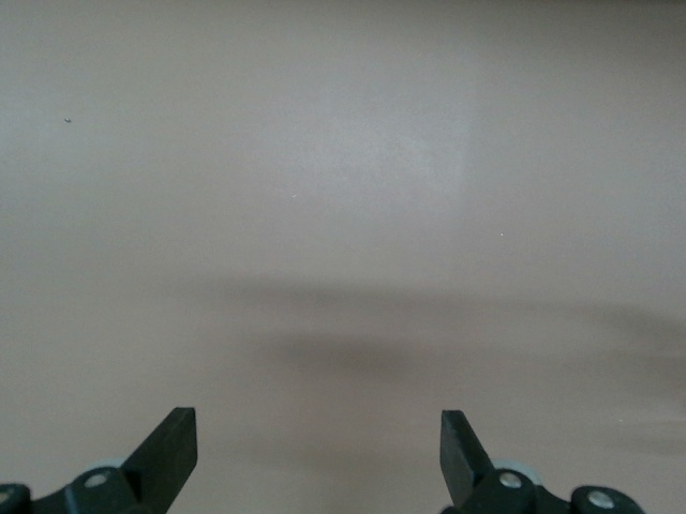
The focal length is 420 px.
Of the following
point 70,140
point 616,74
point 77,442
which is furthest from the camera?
point 77,442

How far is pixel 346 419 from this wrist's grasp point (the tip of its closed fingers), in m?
0.441

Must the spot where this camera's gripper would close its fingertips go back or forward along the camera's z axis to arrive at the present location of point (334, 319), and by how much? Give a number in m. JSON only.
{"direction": "forward", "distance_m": 0.393}

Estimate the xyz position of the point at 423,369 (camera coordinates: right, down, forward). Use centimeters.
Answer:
(10.5, 14.7, 56.3)

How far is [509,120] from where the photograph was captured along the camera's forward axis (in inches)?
20.15

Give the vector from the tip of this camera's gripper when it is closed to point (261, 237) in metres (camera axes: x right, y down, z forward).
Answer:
(-0.101, -0.094, 0.380)

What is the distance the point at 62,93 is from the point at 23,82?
0.169 ft

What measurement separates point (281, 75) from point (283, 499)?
0.583 metres

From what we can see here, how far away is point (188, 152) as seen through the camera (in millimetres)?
532

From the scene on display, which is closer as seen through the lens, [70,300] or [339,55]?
[339,55]

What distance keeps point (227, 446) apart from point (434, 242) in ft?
1.335

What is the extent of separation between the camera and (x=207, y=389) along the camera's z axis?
0.578 metres

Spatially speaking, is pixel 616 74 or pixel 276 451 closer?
pixel 616 74

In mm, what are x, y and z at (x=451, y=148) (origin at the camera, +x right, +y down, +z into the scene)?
(132, -142, 519)

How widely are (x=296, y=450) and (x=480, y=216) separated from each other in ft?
1.343

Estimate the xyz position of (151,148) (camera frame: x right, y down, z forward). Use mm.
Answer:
(-251, -146, 533)

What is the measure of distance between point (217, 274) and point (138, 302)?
0.385 ft

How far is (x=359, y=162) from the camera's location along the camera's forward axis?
526mm

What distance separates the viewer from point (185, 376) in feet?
1.890

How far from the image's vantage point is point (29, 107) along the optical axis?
531 millimetres

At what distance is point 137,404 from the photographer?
0.585 meters

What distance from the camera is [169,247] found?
55.1cm

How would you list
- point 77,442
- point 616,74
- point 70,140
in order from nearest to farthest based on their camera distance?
point 616,74 → point 70,140 → point 77,442

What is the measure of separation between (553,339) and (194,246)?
493 millimetres

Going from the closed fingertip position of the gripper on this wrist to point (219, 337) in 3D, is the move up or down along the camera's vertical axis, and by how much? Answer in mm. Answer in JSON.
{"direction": "down", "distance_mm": 42}

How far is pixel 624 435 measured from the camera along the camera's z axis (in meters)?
0.566

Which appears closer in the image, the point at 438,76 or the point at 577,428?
the point at 438,76
